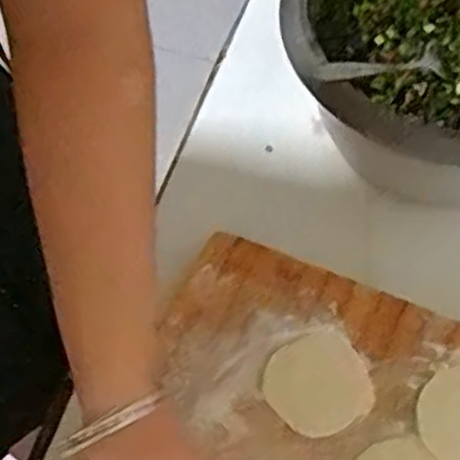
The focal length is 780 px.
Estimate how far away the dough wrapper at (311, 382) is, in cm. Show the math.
Endpoints: (276, 416), (364, 358)
True span: about 6.9 cm
Span in the image = sqrt((364 - 276)^2 + (416 - 358)^2) = 105 px
Depth = focal length * true span / span in the image = 780 * 6.9 / 105 = 51.3 cm
